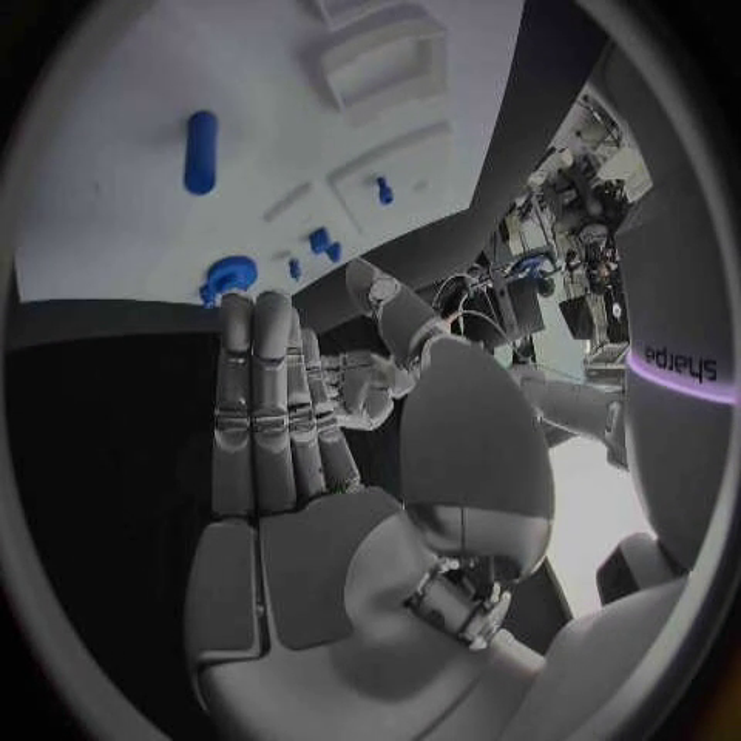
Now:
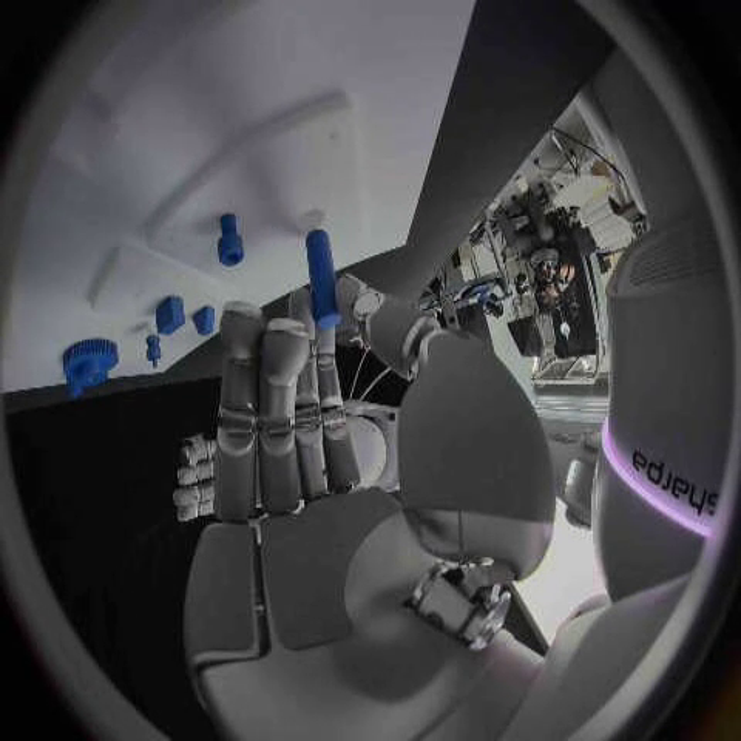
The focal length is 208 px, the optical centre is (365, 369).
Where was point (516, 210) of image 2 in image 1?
[563, 184]
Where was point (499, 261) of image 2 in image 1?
[548, 236]
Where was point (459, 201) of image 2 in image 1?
[506, 178]
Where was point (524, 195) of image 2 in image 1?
[570, 168]
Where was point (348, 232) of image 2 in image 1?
[436, 198]
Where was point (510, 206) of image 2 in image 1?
[557, 179]
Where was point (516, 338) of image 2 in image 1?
[567, 319]
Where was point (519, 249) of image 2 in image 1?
[569, 225]
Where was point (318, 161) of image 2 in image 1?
[432, 155]
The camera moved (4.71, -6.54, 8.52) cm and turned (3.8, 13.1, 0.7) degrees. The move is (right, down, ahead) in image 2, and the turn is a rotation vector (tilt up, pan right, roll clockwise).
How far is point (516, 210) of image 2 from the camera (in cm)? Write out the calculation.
In image 1: (563, 184)
Lens distortion: too large to triangulate
Depth: about 149.8 cm
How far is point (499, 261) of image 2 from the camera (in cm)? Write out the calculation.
In image 1: (548, 236)
Lens distortion: too large to triangulate
Depth: about 99.3 cm
